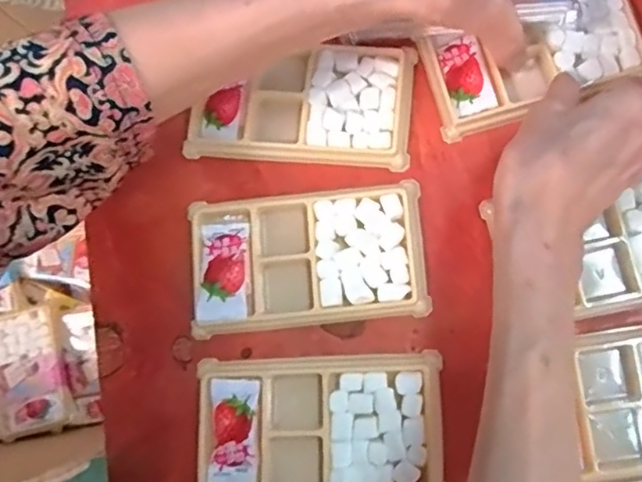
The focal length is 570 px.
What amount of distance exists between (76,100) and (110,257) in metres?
0.134

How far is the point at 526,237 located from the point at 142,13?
0.195 metres

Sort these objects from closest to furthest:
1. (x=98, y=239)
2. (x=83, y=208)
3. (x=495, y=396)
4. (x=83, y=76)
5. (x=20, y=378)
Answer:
(x=495, y=396) < (x=83, y=76) < (x=83, y=208) < (x=98, y=239) < (x=20, y=378)

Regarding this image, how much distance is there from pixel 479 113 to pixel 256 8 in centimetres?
14.9

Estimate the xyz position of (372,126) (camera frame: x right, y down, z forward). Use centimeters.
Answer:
(3.3, -6.9, 34.2)

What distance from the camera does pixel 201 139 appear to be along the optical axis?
1.190ft

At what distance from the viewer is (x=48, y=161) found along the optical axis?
0.903 feet

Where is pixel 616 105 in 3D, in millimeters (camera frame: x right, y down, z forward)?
(142, -65, 252)

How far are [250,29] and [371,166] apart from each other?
0.118 meters

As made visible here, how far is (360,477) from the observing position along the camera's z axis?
0.312 metres

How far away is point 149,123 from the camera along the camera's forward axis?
0.284 metres

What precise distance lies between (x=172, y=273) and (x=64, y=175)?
0.094 metres

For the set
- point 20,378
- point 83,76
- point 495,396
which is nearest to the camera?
point 495,396

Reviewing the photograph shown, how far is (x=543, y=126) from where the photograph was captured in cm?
25.8

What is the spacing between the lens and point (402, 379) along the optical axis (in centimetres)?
31.4

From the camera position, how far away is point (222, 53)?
0.264 meters

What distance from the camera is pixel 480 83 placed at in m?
0.333

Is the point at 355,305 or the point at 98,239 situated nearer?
the point at 355,305

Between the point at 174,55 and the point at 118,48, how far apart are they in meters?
0.022

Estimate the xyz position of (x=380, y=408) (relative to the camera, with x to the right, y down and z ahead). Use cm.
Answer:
(3.4, 9.3, 31.6)

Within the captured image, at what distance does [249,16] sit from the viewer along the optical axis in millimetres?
255

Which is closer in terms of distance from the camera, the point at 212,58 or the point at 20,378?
the point at 212,58
